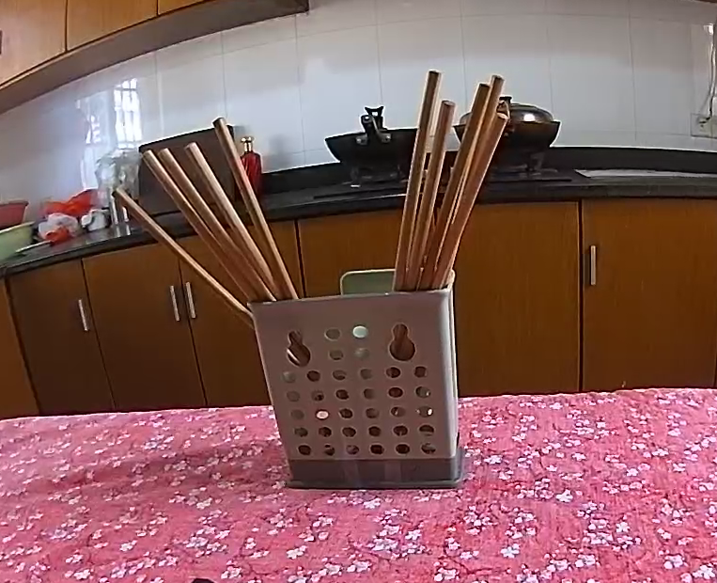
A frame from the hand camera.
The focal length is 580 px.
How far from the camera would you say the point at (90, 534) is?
37.2 centimetres or so.

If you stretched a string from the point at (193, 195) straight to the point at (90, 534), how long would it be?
The distance is about 25.0 centimetres.

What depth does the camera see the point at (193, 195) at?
I'd say 34.8 centimetres.

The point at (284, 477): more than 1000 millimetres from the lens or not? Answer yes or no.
No

